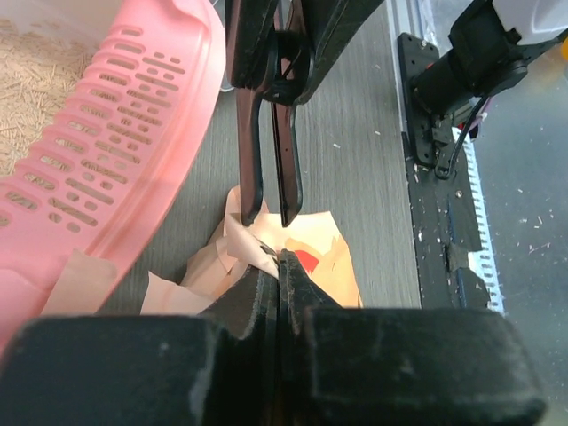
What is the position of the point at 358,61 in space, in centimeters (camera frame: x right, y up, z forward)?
(9.2, 19.2, 43.4)

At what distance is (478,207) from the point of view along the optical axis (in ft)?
1.471

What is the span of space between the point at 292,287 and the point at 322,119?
311 mm

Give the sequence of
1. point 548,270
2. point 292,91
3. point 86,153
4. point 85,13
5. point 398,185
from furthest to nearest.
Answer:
point 548,270 → point 398,185 → point 85,13 → point 86,153 → point 292,91

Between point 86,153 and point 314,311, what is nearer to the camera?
point 314,311

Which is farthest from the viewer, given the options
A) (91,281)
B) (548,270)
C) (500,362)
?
(548,270)

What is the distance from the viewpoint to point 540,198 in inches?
20.28

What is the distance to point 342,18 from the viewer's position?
93 millimetres

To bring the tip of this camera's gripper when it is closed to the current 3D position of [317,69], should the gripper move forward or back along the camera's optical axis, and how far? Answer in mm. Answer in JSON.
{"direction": "back", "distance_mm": 41}

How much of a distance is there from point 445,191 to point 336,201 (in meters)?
0.165

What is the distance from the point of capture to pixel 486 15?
0.339 metres

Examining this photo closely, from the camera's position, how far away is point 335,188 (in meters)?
0.361

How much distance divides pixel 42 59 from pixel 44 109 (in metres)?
0.044

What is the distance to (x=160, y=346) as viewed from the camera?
0.032 meters

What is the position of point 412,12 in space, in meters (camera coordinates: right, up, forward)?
(0.191, 0.303, 0.517)

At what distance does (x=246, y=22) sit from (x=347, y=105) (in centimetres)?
32.8

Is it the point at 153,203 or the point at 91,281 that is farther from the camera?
the point at 153,203

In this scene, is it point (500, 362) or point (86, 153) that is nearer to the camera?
point (500, 362)

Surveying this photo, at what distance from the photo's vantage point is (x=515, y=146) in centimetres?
52.6

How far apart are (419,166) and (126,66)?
13.41 inches

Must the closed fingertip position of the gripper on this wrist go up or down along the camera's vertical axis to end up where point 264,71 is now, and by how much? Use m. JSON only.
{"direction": "up", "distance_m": 0.063}

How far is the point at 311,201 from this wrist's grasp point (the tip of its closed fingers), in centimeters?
19.9

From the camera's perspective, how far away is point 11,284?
142 mm

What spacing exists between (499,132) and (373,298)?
1.180 feet

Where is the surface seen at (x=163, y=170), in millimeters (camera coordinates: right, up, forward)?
(-68, 25, 196)

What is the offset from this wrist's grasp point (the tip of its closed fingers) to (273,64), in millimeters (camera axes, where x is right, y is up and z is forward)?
(0, 65, -41)

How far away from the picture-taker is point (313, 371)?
3.1 cm
